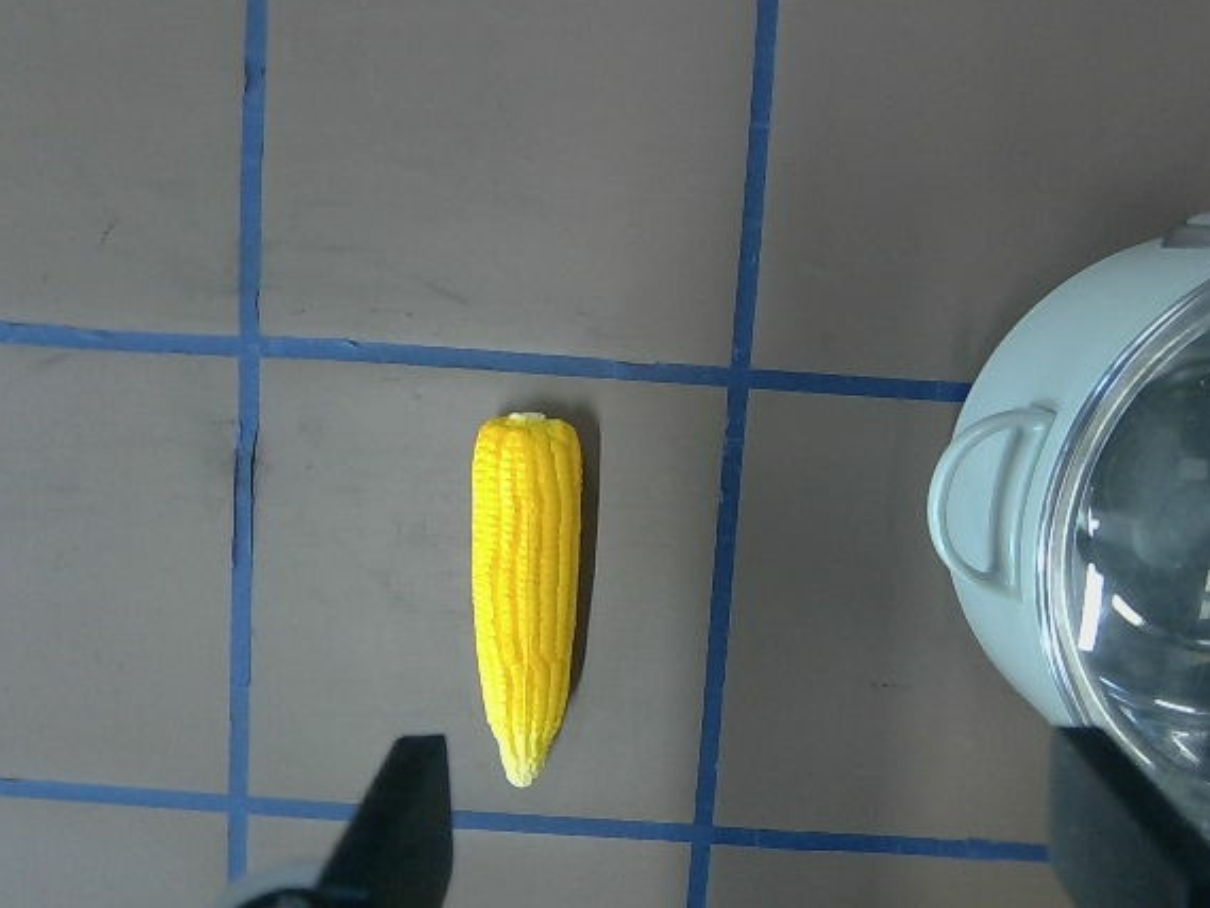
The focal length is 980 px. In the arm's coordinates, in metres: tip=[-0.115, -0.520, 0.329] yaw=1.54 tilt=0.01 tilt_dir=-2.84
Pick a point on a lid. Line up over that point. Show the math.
Lid: pixel (1191, 534)
Going straight down, the gripper lands at: (692, 451)
Gap right in the picture: about 0.224 m
Gap up in the picture: about -0.032 m
Picture right, in the arm's axes = (cos(yaw), sin(yaw)) = (cos(1.54), sin(1.54)) = (0.031, 1.000)
Picture up, in the arm's axes = (-sin(yaw), cos(yaw)) = (-1.000, 0.031)
Move = gap right * picture right + gap up * picture up = 0.224 * (0.031, 1.000) + (-0.032) * (-1.000, 0.031) = (0.039, 0.223) m
Goal = tip + move = (-0.115, -0.520) + (0.039, 0.223) = (-0.076, -0.297) m
Distance to move = sqrt(0.039^2 + 0.223^2) = 0.226 m
Lined up before moving (within 0.02 m)? 0.226 >= 0.02, so no
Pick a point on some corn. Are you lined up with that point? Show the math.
Corn: pixel (528, 462)
Going straight down, the gripper lands at: (692, 451)
Gap right in the picture: about -0.074 m
Gap up in the picture: about 0.003 m
Picture right, in the arm's axes = (cos(yaw), sin(yaw)) = (cos(1.54), sin(1.54)) = (0.031, 1.000)
Picture up, in the arm's axes = (-sin(yaw), cos(yaw)) = (-1.000, 0.031)
Move = gap right * picture right + gap up * picture up = -0.074 * (0.031, 1.000) + 0.003 * (-1.000, 0.031) = (-0.005, -0.074) m
Goal = tip + move = (-0.115, -0.520) + (-0.005, -0.074) = (-0.120, -0.594) m
Distance to move = sqrt((-0.005)^2 + (-0.074)^2) = 0.074 m
Lined up (within 0.02 m)? 0.074 >= 0.02, so no
